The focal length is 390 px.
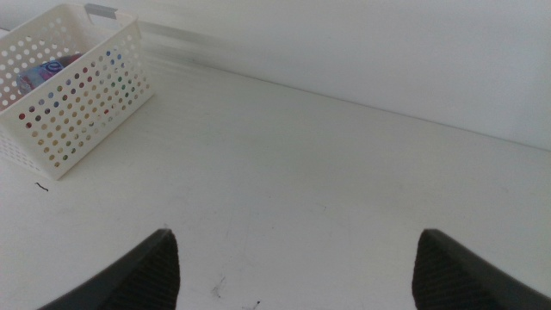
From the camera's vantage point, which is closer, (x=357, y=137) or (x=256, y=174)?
(x=256, y=174)

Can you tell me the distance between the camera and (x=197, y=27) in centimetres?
72.4

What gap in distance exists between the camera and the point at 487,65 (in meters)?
0.507

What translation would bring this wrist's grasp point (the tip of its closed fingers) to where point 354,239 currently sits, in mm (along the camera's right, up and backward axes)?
(90, -73, -358)

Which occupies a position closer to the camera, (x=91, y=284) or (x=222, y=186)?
(x=91, y=284)

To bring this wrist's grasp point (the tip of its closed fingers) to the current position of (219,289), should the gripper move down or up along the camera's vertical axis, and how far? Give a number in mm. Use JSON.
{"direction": "down", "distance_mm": 123}

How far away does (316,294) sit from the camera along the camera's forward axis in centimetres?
43.3

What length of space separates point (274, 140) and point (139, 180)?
0.208 m

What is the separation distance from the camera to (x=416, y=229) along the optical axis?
48.0cm

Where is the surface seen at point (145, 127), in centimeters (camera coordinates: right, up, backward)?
(-21.5, 4.5, -64.4)

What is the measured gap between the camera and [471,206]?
0.497 metres

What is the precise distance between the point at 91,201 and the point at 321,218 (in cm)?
31.8

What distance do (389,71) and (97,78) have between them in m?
0.432

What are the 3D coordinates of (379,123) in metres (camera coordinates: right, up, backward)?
(0.165, 0.049, -0.619)

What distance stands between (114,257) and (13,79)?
361 millimetres

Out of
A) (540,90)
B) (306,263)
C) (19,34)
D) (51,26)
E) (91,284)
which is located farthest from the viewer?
(51,26)

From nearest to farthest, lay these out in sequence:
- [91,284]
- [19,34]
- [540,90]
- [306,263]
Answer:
[91,284], [306,263], [540,90], [19,34]

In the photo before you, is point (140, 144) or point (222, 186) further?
point (140, 144)

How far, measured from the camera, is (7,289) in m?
0.462

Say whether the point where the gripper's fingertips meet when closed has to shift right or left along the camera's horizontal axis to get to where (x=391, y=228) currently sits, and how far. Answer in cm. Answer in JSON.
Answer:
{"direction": "right", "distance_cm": 13.7}

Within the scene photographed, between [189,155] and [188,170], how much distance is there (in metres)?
0.031

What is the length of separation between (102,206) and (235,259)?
0.207m

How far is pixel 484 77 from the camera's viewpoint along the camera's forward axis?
0.520m

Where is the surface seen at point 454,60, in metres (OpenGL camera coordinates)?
(0.239, 0.126, -0.525)

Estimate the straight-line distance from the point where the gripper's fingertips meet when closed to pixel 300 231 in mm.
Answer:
380

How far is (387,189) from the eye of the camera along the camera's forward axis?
1.730ft

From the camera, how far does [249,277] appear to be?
1.486 feet
